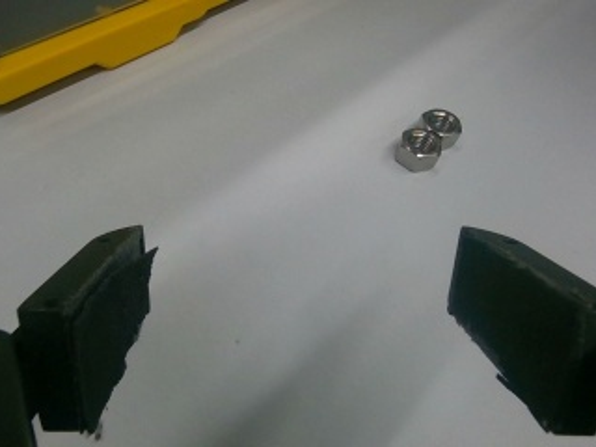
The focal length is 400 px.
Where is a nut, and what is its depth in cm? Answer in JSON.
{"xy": [419, 149], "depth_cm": 21.5}
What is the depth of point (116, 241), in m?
0.084
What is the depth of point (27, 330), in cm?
6.2
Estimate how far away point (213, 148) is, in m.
0.224
